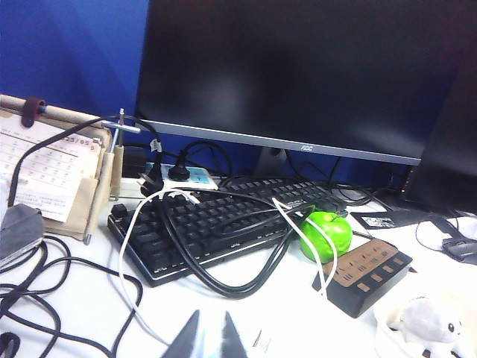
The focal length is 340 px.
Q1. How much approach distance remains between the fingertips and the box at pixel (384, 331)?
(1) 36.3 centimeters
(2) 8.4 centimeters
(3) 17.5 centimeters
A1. 3

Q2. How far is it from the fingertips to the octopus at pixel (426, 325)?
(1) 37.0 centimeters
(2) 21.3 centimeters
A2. 1

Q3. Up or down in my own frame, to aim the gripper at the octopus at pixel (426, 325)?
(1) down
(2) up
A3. 1

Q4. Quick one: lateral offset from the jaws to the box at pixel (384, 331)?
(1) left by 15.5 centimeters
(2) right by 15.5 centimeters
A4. 2

